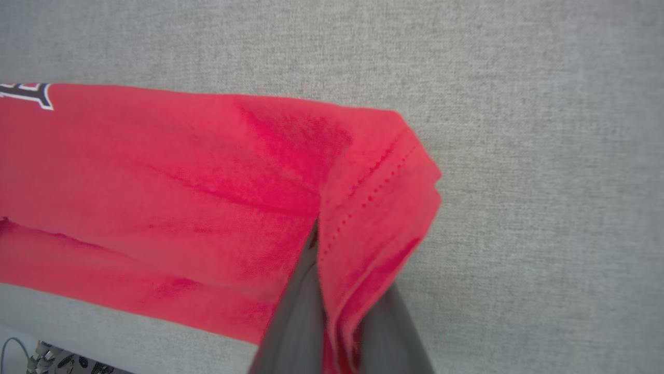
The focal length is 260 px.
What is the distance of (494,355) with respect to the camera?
0.117m

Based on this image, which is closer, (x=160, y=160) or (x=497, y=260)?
(x=497, y=260)

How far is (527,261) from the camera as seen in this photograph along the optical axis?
112 mm

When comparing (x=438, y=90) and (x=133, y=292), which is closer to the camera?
(x=438, y=90)

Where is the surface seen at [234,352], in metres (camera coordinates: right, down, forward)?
(-0.056, 0.098, 0.148)

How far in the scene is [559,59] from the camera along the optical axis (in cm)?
10.6

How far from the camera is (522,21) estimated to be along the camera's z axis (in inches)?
4.27

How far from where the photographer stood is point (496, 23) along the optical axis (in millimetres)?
110

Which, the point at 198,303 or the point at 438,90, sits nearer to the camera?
the point at 438,90

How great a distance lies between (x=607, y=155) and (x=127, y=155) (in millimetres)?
239

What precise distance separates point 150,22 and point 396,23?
13.5 cm

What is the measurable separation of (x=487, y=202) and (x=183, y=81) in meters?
0.164

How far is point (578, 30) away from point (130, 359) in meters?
0.316

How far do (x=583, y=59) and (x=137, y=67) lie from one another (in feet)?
0.731

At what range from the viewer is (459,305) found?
0.389ft

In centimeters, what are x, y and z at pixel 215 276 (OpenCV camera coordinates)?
(-6.1, 4.8, 13.4)

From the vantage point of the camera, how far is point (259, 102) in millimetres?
120

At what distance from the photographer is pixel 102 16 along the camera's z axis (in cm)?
14.5

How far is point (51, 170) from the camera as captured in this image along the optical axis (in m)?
0.150

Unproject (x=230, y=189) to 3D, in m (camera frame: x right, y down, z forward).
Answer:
(-0.052, 0.002, 0.133)

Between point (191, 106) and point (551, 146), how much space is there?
0.170 metres
